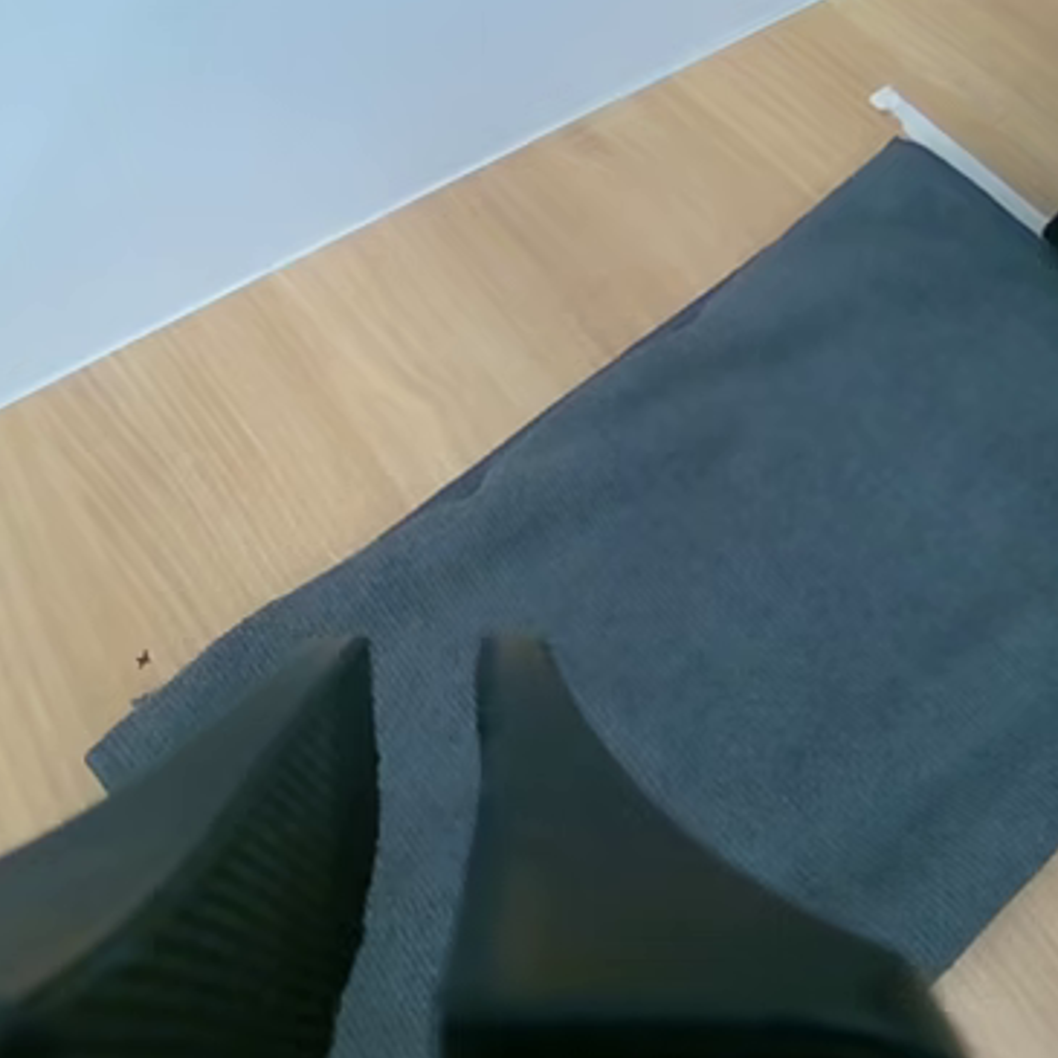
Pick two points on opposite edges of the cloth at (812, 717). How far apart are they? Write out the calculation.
True size ≈ 19.9 cm
Edge pixels: (572, 391), (973, 935)
Size in pixels = √((973 - 572)² + (935 - 391)²) = 676 px
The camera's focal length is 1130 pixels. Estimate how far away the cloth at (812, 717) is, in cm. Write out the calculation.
Depth = focal length × true size / size in pixels = 1130 × 19.9 / 676 = 33.3 cm
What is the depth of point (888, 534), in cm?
34.8
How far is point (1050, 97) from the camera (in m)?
0.448
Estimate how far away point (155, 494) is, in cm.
37.6
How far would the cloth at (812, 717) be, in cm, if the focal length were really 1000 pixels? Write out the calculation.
Depth = focal length × true size / size in pixels = 1000 × 19.9 / 676 = 29.4 cm
